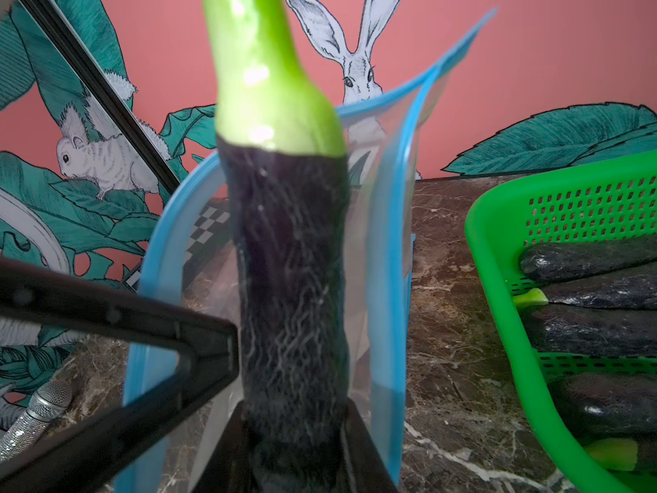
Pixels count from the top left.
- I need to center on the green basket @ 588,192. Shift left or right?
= right
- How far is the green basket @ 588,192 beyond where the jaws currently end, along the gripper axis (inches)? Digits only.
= 7.9
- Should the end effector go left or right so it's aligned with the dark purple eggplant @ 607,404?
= right
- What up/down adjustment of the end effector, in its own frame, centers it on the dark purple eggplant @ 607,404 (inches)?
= down: 3.6
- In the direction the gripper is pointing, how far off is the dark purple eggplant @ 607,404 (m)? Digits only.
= 0.071
